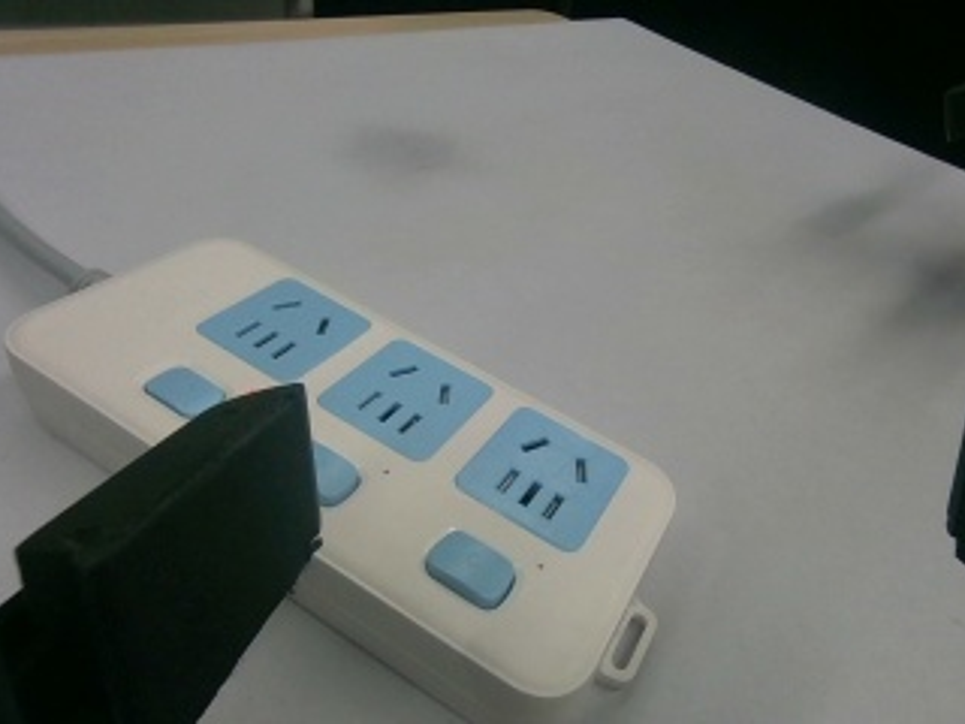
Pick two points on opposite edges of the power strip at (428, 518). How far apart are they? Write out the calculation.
Real size ~ 17.7 cm
Opposite edges: (47, 308), (648, 640)
Size in the image = sqrt((648 - 47)**2 + (640 - 308)**2) = 687 px
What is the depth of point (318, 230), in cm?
27.0
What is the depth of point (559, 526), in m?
0.151
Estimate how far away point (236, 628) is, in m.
0.071
